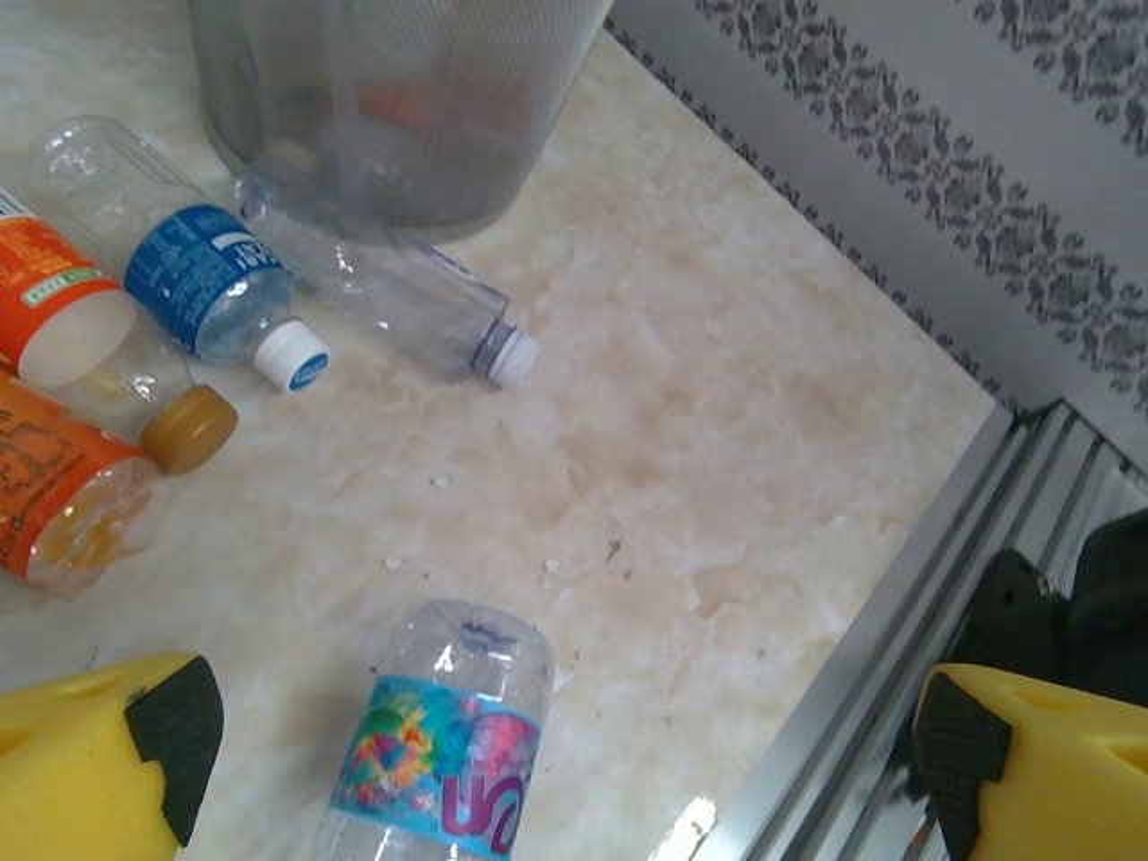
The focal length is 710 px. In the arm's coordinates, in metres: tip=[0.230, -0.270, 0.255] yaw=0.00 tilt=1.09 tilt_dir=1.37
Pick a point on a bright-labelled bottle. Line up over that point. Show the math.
Bright-labelled bottle: pixel (433, 784)
Going straight down, the gripper lands at: (368, 819)
Gap right in the picture ≈ 0.018 m
Gap up in the picture ≈ 0.010 m
Picture right, in the arm's axes = (cos(yaw), sin(yaw)) = (cos(0.00), sin(0.00)) = (1.000, 0.000)
Picture up, in the arm's axes = (-sin(yaw), cos(yaw)) = (0.000, 1.000)
Move = gap right × picture right + gap up × picture up = 0.018 × (1.000, 0.000) + 0.010 × (0.000, 1.000) = (0.018, 0.010) m
Target = tip + move = (0.230, -0.270) + (0.018, 0.010) = (0.248, -0.260) m
Length of the move = √(0.018² + 0.010²) = 0.021 m
Already lined up (within 0.02 m)? 0.021 ≥ 0.02, so no
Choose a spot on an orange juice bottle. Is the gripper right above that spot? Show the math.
Orange juice bottle: pixel (81, 488)
Going straight down, the gripper lands at: (368, 819)
Gap right in the picture ≈ -0.118 m
Gap up in the picture ≈ 0.099 m
Picture right, in the arm's axes = (cos(yaw), sin(yaw)) = (cos(0.00), sin(0.00)) = (1.000, 0.000)
Picture up, in the arm's axes = (-sin(yaw), cos(yaw)) = (0.000, 1.000)
Move = gap right × picture right + gap up × picture up = -0.118 × (1.000, 0.000) + 0.099 × (0.000, 1.000) = (-0.118, 0.099) m
Target = tip + move = (0.230, -0.270) + (-0.118, 0.099) = (0.112, -0.171) m
Length of the move = √((-0.118)² + 0.099²) = 0.154 m
Lined up (within 0.02 m)? 0.154 ≥ 0.02, so no
